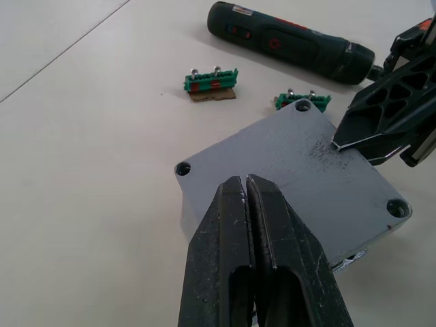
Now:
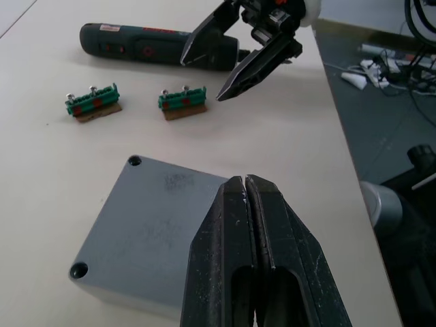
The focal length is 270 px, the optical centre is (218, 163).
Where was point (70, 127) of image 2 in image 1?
[182, 102]
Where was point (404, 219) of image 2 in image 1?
out of view
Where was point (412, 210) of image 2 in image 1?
out of view
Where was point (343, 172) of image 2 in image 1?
out of view
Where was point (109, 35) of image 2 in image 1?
[240, 17]
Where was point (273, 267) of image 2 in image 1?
on the gripper
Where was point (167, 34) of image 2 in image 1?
[300, 30]
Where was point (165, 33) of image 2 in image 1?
[299, 28]
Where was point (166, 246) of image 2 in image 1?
hidden
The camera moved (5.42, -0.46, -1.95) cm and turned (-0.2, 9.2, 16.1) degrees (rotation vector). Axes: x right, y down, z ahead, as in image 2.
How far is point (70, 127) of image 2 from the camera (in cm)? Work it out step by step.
Same point in image 1: (182, 102)
Lens distortion: small
Corrected for the turn = (182, 102) rotated by (0.2, -9.2, -16.1) degrees = (120, 118)
Disparity in x = 120 − 70 = 50 px
Pixels from centre = 120 − 218 = -98 px
Depth = (focal length × move right − pixels from centre × move ahead) ÷ disparity = (270 × 5.42 − (-98) × (-1.95)) ÷ 50 = (1463.4 − 191.1) ÷ 50 = 1272.3 ÷ 50 = 25.4 cm
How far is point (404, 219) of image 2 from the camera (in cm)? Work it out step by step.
Same point in image 1: out of view, so can't triangulate
Depth ≈ 34.2 cm
